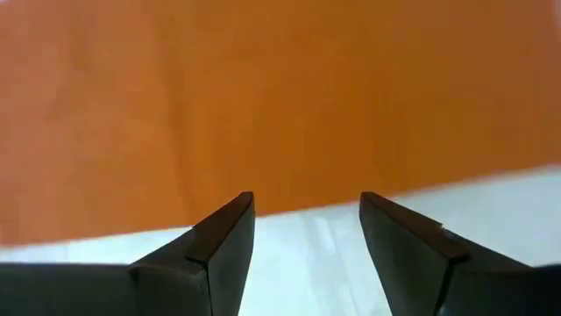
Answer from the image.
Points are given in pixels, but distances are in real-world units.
Estimate the distance that separates point 176,25 and point 363,75.
=> 0.133m
What depth does the camera see point 171,111 at?
=> 0.198m
For this image, determine the depth of point 277,145.
=> 0.182m
